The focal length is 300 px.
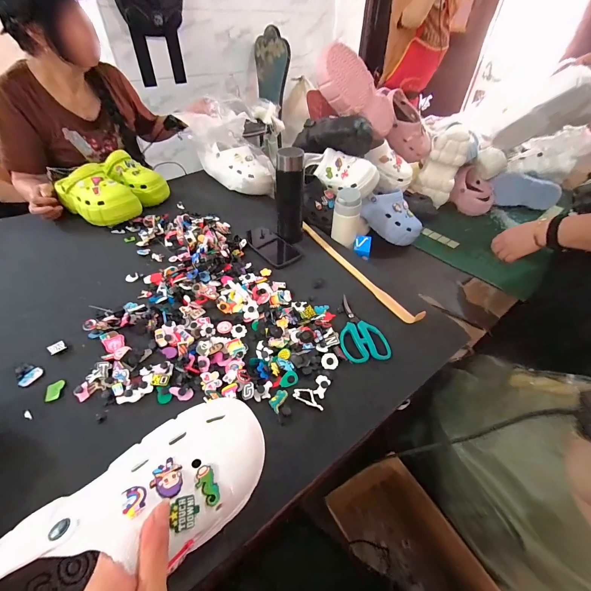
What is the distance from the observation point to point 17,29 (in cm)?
74.9

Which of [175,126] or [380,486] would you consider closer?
[380,486]

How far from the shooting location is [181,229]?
739mm

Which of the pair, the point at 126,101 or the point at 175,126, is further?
the point at 175,126

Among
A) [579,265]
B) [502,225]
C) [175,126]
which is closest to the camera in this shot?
[579,265]

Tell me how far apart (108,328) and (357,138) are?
0.704m

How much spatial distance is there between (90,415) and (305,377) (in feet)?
1.025

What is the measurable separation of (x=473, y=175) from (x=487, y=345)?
60.7 centimetres

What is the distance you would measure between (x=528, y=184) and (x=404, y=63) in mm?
862

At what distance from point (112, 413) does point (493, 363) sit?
900mm

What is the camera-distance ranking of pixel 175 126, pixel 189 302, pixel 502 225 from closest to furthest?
pixel 189 302
pixel 502 225
pixel 175 126

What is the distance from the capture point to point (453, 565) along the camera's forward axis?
73.4 cm

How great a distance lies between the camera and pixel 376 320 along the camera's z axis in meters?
0.560

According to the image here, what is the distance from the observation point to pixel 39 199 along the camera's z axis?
73.3 centimetres

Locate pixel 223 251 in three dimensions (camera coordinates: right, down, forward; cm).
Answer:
(-15.5, -9.4, 63.4)

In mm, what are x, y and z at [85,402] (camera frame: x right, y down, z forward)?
(-308, 157, 433)

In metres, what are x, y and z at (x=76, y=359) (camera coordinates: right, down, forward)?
(-0.359, 0.104, 0.485)

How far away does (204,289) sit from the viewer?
1.862ft

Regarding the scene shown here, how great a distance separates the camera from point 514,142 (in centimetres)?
105.5

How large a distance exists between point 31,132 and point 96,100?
0.219 metres

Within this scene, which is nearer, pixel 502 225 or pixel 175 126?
pixel 502 225

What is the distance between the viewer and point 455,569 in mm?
729

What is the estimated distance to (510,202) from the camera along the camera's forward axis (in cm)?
118.2
